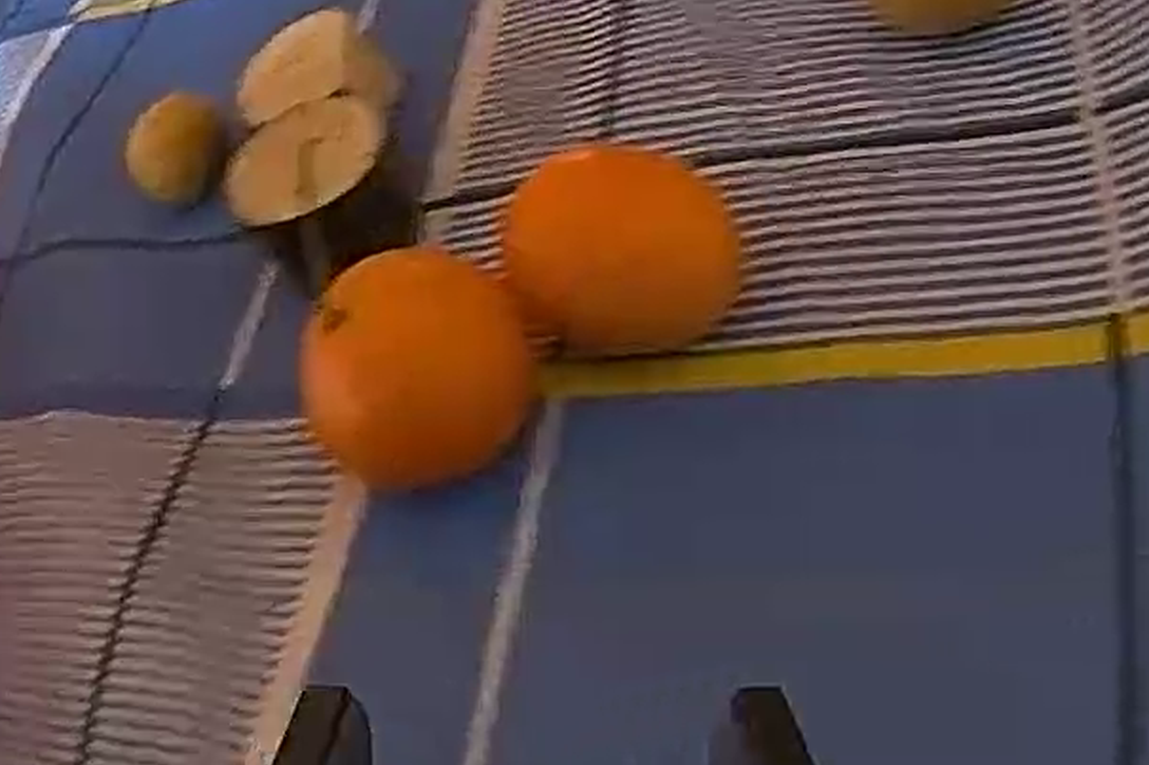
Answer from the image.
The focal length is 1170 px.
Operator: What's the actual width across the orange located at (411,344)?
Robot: 4 centimetres
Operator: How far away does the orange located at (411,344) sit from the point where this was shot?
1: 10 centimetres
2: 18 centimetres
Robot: 2
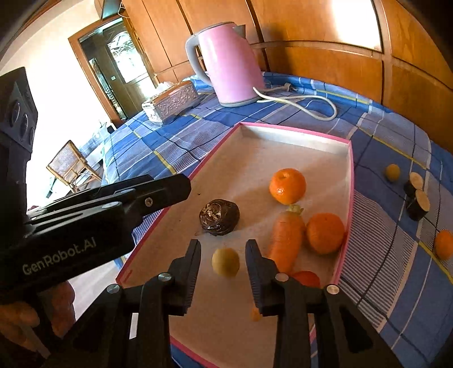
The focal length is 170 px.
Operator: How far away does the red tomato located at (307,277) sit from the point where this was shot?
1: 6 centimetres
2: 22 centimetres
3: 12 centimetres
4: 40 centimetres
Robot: 3
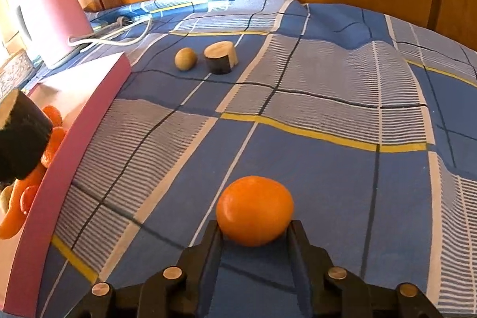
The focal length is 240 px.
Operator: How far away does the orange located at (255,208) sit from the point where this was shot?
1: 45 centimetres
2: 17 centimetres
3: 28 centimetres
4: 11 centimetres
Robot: 4
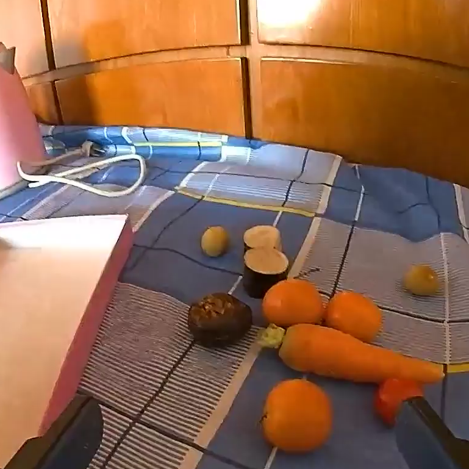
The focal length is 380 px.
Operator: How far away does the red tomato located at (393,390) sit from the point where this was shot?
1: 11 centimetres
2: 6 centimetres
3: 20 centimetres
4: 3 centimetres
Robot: 3
